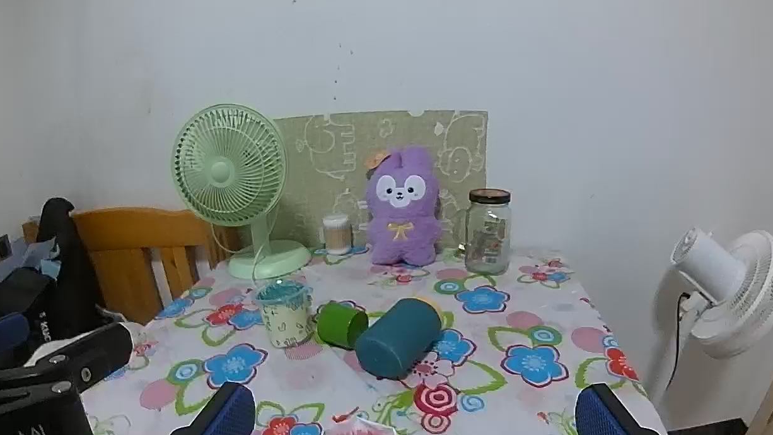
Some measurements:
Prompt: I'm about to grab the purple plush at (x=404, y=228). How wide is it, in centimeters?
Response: about 12.4 centimeters

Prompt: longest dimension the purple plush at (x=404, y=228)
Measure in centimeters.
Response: about 21.7 centimeters

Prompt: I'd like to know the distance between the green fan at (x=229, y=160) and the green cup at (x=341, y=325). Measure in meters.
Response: about 0.341 meters

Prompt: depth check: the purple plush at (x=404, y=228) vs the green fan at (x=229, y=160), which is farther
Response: the purple plush

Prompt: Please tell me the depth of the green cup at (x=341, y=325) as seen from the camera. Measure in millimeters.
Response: about 460 millimeters

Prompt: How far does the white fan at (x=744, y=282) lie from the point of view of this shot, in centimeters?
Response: about 56.1 centimeters

